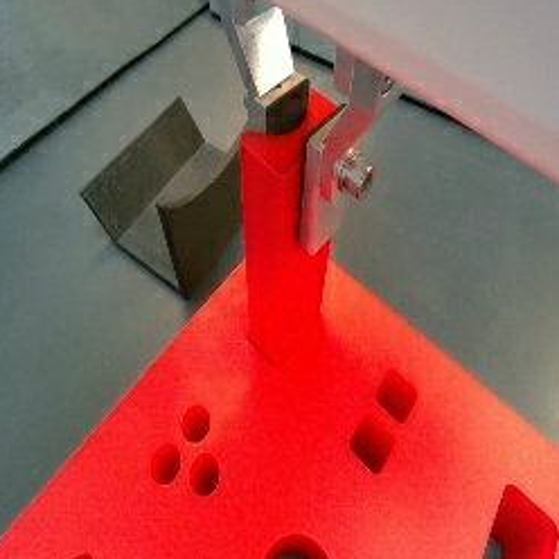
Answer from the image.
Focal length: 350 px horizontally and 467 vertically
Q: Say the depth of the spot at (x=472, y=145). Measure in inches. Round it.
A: 14 in.
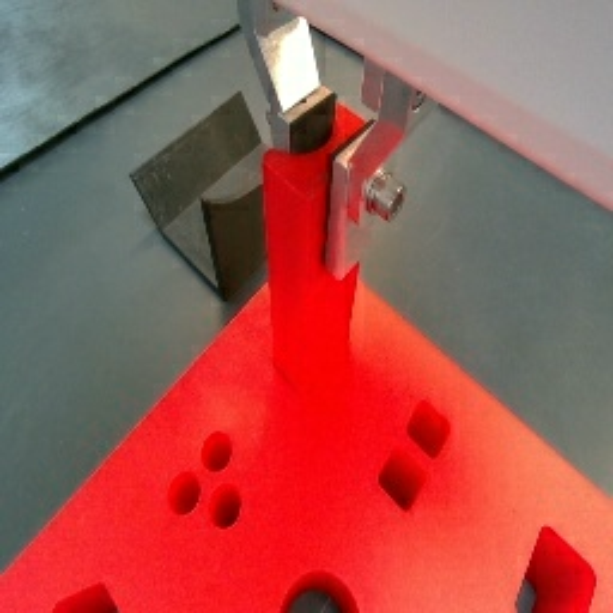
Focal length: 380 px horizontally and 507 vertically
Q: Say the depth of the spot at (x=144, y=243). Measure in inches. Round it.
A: 12 in.
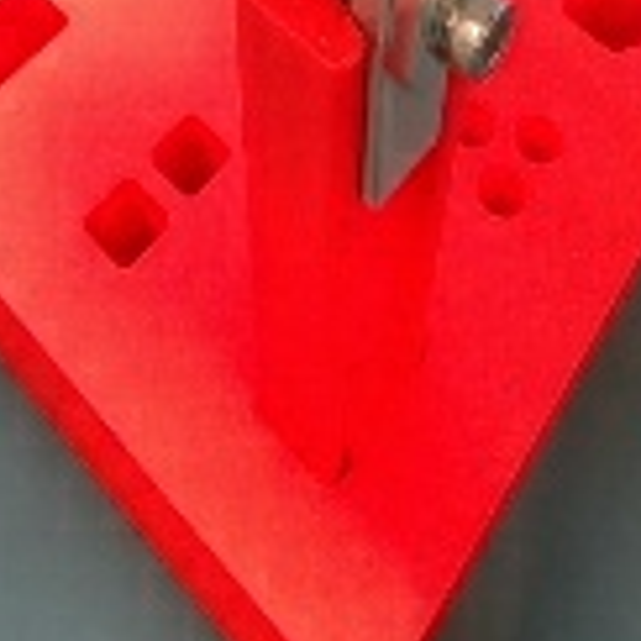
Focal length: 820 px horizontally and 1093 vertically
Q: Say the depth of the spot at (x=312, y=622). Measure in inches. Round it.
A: 7 in.
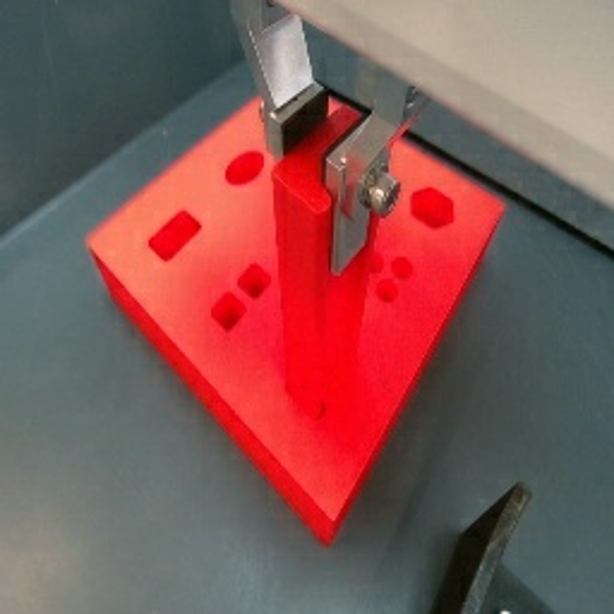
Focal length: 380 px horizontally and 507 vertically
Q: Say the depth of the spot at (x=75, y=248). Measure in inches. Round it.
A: 13 in.
